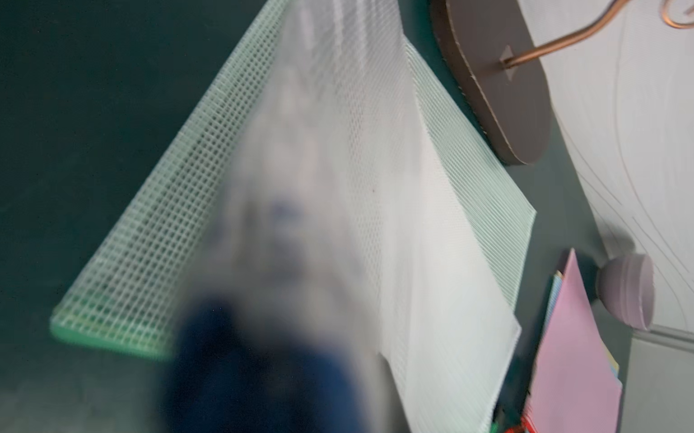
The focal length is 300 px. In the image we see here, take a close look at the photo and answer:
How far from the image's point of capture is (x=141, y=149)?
5.36 inches

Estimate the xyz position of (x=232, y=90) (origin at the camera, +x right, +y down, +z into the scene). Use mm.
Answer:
(-56, -59, 155)

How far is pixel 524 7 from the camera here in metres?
0.330

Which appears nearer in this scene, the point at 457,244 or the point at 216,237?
the point at 216,237

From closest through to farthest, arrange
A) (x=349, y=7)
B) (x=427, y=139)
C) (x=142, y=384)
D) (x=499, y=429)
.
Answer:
(x=142, y=384), (x=349, y=7), (x=427, y=139), (x=499, y=429)

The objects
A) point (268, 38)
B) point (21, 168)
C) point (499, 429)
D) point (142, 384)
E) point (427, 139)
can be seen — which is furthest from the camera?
point (499, 429)

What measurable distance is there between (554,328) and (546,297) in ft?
0.122

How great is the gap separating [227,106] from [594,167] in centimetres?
51.7

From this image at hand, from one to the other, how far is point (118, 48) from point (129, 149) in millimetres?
39

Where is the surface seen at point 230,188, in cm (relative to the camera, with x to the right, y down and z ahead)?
(-5.6, -1.3, 15.2)

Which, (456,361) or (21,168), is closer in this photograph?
(21,168)

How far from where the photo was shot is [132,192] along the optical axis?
0.443 feet

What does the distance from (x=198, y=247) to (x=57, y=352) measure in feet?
0.186

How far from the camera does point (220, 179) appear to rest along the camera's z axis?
0.152 metres

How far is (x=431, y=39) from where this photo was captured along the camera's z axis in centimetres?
23.8

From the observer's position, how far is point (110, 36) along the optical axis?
130 mm

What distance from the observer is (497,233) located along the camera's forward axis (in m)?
0.290

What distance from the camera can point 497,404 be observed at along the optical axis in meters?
0.294

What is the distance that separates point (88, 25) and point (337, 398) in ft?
0.629

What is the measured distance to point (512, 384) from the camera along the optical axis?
312 millimetres

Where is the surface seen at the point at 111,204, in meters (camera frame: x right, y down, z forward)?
(-0.094, -0.005, 0.131)

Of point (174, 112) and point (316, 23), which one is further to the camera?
point (316, 23)
